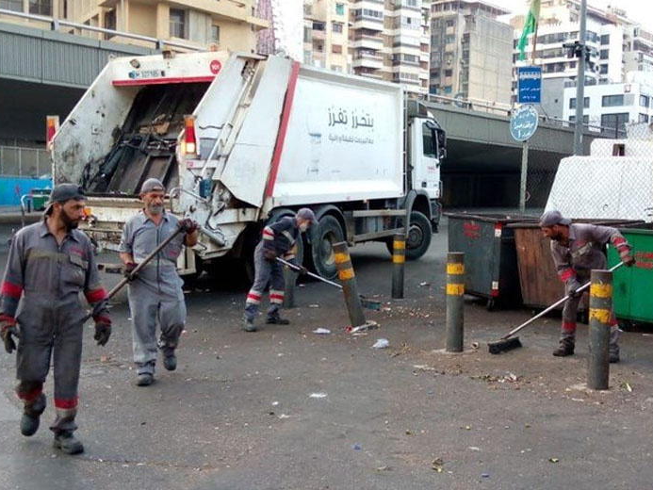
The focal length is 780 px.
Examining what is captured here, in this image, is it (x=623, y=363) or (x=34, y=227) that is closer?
(x=34, y=227)

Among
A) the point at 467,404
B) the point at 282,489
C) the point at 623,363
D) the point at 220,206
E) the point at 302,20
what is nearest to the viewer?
the point at 282,489

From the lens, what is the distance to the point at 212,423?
529 centimetres

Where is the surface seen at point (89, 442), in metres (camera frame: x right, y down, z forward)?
(-1.47, 1.23, 4.96)

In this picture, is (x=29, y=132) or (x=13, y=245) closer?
(x=13, y=245)

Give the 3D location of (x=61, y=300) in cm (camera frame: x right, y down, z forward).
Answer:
(-156, 33, 473)

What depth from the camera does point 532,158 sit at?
3660 centimetres

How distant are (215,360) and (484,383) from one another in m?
2.50

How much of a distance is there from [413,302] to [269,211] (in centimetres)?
230

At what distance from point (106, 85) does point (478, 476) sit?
8.87 meters

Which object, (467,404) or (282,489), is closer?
(282,489)

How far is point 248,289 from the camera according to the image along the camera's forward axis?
11.5m

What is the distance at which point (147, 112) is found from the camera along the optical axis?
11536 mm

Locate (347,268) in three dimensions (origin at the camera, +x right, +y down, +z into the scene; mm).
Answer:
(237, 259, 8710)

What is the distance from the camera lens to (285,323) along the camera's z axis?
8928 millimetres

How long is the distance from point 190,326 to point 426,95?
24.7 m

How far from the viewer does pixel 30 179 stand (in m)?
33.9

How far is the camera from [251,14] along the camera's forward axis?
151ft

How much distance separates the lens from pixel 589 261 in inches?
276

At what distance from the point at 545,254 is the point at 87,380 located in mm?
5235

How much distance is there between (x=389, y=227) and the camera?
543 inches

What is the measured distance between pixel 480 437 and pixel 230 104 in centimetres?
639

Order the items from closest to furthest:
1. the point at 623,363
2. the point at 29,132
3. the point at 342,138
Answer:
the point at 623,363 → the point at 342,138 → the point at 29,132
